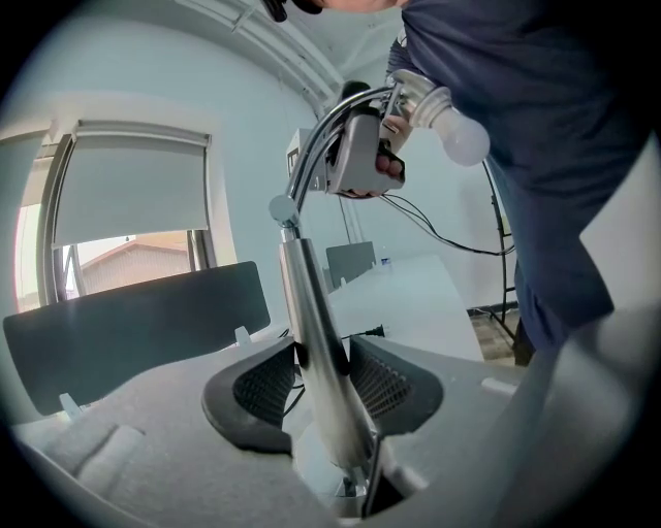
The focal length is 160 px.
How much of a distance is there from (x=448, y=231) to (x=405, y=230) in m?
0.41

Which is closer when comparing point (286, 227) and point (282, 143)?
point (286, 227)

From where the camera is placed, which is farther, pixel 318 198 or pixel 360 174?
pixel 318 198

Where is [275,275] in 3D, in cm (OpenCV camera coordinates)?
(-24.2, 6.3, 67.7)

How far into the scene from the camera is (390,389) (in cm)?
6.1

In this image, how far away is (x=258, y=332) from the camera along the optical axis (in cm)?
51.0

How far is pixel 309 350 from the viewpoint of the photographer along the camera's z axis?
0.10 metres

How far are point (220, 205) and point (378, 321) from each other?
29.52 inches

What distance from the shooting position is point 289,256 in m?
0.10

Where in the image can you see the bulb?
(462,137)

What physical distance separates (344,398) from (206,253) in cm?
85.1

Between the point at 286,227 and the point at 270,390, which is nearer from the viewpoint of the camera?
the point at 270,390

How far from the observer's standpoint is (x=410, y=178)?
1338mm

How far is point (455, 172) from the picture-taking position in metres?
1.10

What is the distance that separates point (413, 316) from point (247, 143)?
41.84 inches

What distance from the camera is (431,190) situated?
4.109ft

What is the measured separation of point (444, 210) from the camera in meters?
1.22

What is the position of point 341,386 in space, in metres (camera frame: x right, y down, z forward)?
(0.009, 0.090, 0.095)
